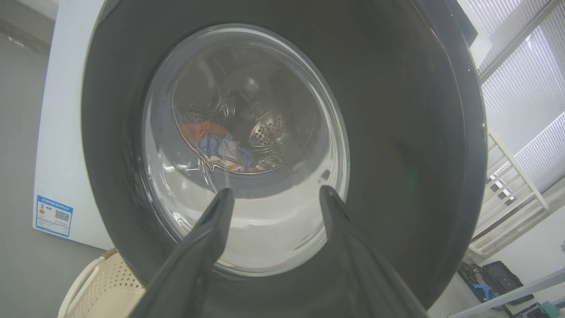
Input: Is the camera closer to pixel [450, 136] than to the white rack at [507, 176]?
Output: yes
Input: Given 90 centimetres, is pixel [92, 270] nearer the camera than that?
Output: yes
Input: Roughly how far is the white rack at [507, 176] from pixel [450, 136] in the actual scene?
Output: Estimated: 1776 millimetres.
